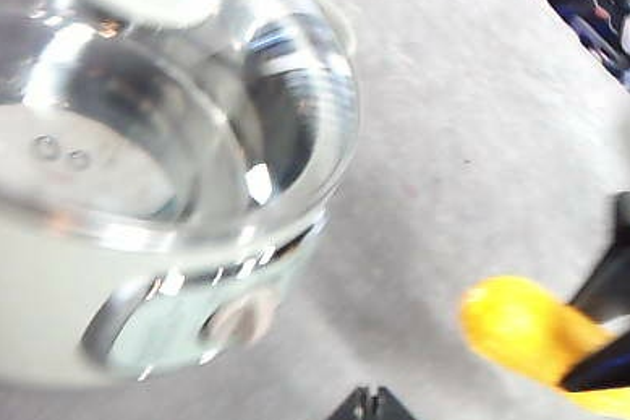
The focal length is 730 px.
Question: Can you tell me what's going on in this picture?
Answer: A shiny, reflective metal container sits on a pale grey surface, with a bright yellow and black object to its right and a dark tip poking in at the bottom edge.

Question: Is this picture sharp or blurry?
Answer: It's rather blurry, with bright highlights that look washed out.

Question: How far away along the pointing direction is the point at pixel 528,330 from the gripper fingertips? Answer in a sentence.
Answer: Along the gripper's pointing direction, the point at pixel 528,330 lies ahead of the fingertips by 21.5cm.

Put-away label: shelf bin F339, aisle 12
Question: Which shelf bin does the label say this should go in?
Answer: Bin F339

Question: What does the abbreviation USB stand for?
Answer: Universal Serial Bus

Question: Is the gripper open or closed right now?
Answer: I can't tell for sure, since only a small dark tip shows at the bottom edge.

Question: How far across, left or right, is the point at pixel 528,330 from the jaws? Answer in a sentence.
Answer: Laterally, the point at pixel 528,330 lies away from the gripper tips by 7.9cm right.

